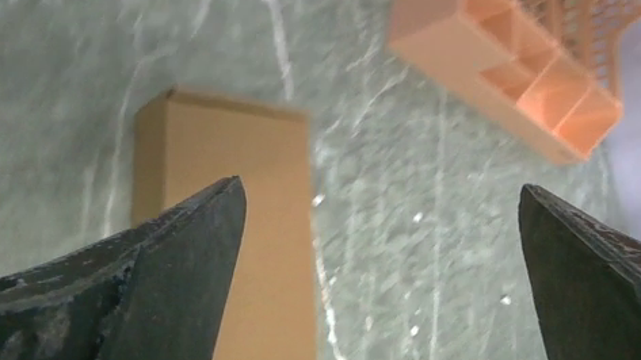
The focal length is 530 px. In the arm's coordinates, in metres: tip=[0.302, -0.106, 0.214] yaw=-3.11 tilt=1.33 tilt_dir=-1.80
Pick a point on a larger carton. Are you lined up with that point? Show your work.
Larger carton: at (198, 140)
Going straight down, the gripper lands at: (118, 251)
Offset right in the picture: about 0.014 m
Offset up in the picture: about 0.055 m
Picture right, in the arm's axes = (cos(yaw), sin(yaw)) = (cos(-3.11), sin(-3.11)) = (-1.000, -0.032)
Picture up, in the arm's axes = (-sin(yaw), cos(yaw)) = (0.032, -1.000)
Move = offset right * picture right + offset up * picture up = 0.014 * (-1.000, -0.032) + 0.055 * (0.032, -1.000) = (-0.012, -0.055) m
Target = tip + move = (0.302, -0.106) + (-0.012, -0.055) = (0.290, -0.161) m
Length of the move = sqrt((-0.012)^2 + (-0.055)^2) = 0.056 m
Lined up (within 0.02 m)? 0.056 >= 0.02, so no
